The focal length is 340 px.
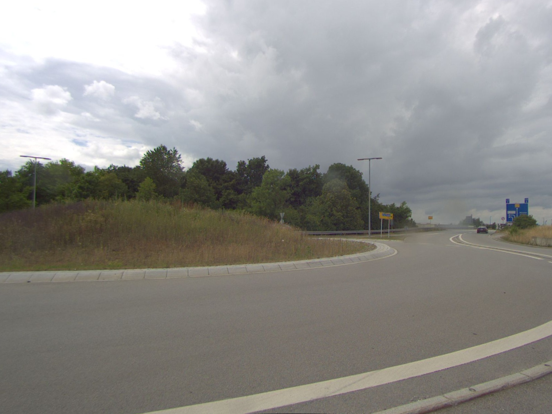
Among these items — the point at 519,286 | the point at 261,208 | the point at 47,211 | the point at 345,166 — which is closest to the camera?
the point at 519,286

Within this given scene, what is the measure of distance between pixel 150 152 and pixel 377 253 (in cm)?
6043

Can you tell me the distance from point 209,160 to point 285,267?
57.5 metres

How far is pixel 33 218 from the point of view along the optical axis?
15779 mm

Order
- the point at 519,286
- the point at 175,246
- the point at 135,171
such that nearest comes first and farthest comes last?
the point at 519,286, the point at 175,246, the point at 135,171

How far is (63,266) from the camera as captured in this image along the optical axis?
9.88 meters

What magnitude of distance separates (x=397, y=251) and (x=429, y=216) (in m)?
63.2

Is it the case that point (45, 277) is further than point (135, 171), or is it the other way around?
point (135, 171)

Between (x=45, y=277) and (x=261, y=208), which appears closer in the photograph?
(x=45, y=277)

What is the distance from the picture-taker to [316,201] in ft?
171

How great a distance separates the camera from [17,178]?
65758 mm

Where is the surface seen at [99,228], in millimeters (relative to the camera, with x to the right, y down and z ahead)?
(-7848, 929, 15675)

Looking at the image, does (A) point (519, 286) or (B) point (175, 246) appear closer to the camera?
(A) point (519, 286)

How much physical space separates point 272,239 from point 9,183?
55.6 metres

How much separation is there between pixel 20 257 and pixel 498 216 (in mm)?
75822

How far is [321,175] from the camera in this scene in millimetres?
70235

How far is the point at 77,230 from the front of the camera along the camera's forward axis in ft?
50.0

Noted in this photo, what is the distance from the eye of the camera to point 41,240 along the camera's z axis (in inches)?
563

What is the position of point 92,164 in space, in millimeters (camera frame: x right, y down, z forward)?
(-32469, -7297, 62515)

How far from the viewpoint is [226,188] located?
205ft

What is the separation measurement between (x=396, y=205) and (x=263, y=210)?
1344 inches

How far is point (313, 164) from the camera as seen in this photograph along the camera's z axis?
6426 centimetres

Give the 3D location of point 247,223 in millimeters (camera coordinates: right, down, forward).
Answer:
(-1533, 843, 18460)
